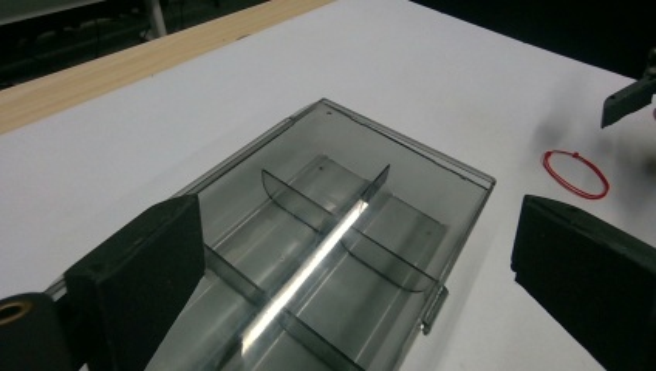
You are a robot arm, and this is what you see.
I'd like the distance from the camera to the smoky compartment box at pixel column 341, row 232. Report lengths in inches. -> About 8.7 inches.
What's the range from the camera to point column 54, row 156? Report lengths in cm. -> It's about 23.7 centimetres away.
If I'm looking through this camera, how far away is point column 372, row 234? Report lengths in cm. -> 22.2 centimetres.
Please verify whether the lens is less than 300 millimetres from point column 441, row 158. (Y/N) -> Y
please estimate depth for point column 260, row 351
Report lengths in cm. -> Around 16.8 centimetres.
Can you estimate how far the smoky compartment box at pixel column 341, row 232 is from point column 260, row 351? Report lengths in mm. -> Just about 86 millimetres.
